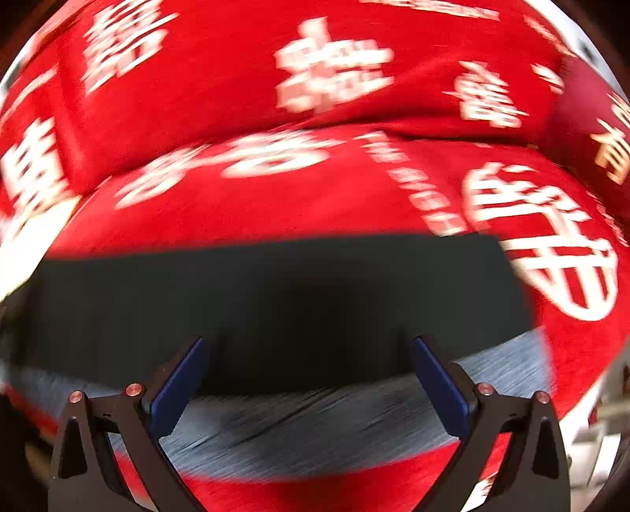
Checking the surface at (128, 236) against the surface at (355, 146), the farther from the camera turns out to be the surface at (355, 146).
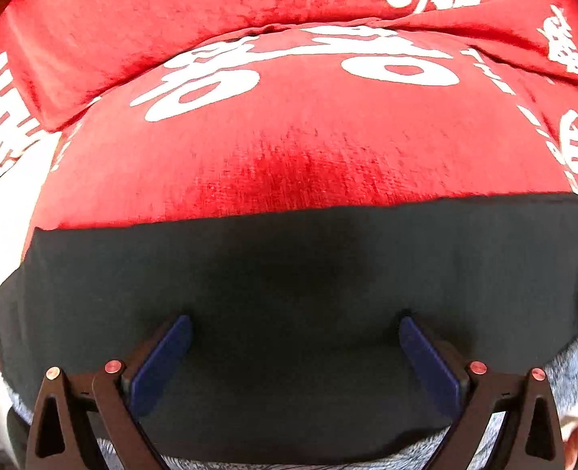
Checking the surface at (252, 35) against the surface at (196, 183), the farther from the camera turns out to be the surface at (252, 35).
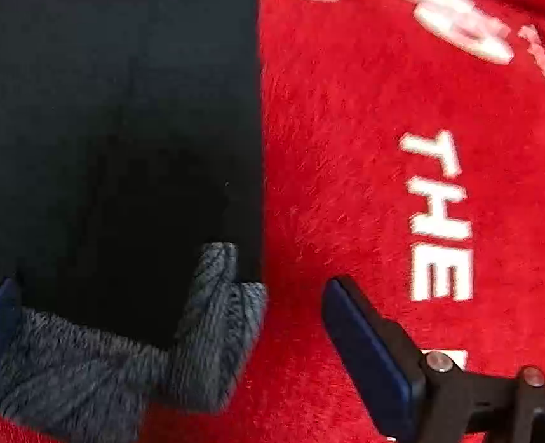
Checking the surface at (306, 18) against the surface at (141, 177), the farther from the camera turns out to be the surface at (306, 18).
